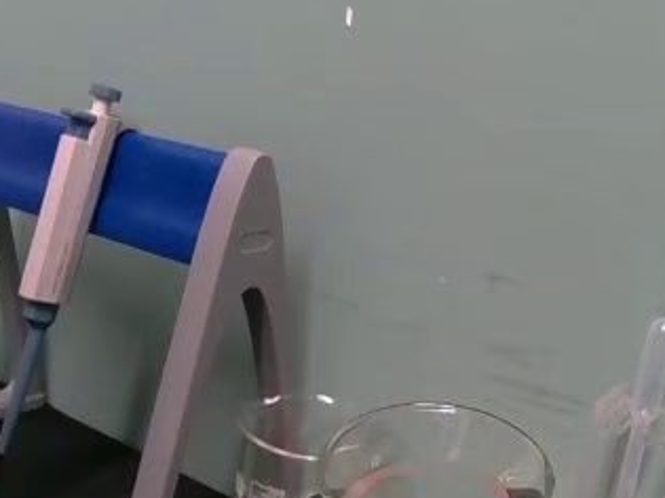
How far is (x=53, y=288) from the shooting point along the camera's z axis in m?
0.506

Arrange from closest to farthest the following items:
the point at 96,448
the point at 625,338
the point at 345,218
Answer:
the point at 625,338 < the point at 345,218 < the point at 96,448

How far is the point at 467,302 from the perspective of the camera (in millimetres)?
499

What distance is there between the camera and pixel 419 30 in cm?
49.8

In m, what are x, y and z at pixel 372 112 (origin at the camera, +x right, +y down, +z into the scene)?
(0.026, -0.086, 0.524)

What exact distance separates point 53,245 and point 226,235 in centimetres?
11.6

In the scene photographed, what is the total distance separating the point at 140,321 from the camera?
669 mm

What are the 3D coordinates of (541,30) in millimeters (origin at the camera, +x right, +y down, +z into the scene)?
(116, -121, 454)

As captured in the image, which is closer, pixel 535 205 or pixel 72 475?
pixel 535 205

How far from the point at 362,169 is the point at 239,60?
125 mm

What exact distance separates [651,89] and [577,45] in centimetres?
4.7

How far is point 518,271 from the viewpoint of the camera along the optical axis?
0.477 m

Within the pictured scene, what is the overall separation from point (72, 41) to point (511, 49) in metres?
0.380

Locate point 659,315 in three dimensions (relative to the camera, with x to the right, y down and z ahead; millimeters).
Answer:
(174, 35, 431)

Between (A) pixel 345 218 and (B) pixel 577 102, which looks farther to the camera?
(A) pixel 345 218

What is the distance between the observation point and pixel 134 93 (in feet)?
2.121

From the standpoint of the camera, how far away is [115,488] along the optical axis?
62.0 cm

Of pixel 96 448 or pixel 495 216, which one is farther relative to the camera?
pixel 96 448

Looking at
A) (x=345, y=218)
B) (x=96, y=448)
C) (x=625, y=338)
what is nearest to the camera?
(x=625, y=338)

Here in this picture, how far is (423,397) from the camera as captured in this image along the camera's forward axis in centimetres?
52.5

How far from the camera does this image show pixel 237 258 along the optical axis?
471 millimetres

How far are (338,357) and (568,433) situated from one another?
16.3 centimetres

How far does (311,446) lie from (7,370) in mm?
369
